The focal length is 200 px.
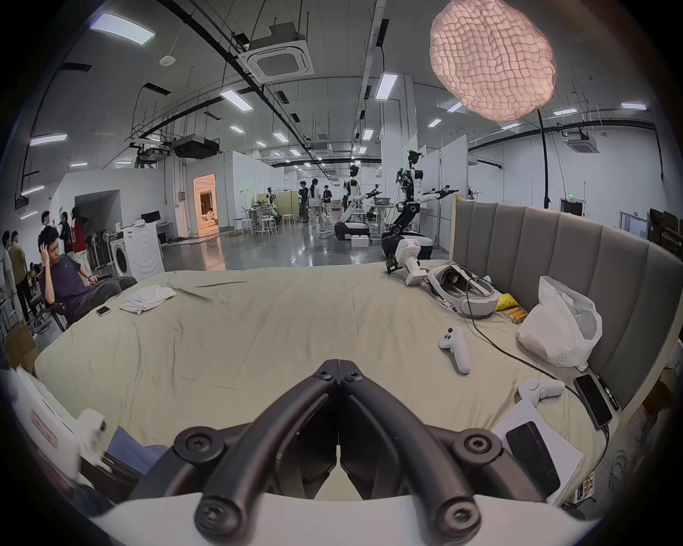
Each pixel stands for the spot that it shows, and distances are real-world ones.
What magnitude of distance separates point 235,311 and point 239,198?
22.479 feet

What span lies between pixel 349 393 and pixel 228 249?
4.541 m

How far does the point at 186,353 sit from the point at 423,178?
4.215 metres

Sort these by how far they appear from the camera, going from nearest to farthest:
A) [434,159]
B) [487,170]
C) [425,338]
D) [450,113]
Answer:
1. [425,338]
2. [434,159]
3. [450,113]
4. [487,170]

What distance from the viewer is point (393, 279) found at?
0.846 m

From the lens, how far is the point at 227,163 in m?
5.497

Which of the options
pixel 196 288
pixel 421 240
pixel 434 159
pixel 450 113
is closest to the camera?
pixel 196 288

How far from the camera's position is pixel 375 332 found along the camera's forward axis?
19.77 inches

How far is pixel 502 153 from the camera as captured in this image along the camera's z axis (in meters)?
5.038

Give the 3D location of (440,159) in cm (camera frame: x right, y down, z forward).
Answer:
(163.0, -189.9, 274.9)

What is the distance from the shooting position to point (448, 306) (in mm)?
594

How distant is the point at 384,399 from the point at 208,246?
5.491m

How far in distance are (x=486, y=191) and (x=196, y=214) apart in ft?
36.619

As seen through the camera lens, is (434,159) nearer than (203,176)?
Yes

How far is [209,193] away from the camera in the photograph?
5960 millimetres

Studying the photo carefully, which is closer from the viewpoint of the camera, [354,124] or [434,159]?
[434,159]

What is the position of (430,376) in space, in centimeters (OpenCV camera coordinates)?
(18.1, 20.9, 35.2)

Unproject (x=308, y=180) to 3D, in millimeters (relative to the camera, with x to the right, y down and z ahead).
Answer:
(-1176, -3328, 6673)

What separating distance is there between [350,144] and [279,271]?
7352 mm

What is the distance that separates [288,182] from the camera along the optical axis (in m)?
6.667

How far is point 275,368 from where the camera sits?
15.13 inches

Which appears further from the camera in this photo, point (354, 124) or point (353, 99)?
point (354, 124)

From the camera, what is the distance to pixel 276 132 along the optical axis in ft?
18.310
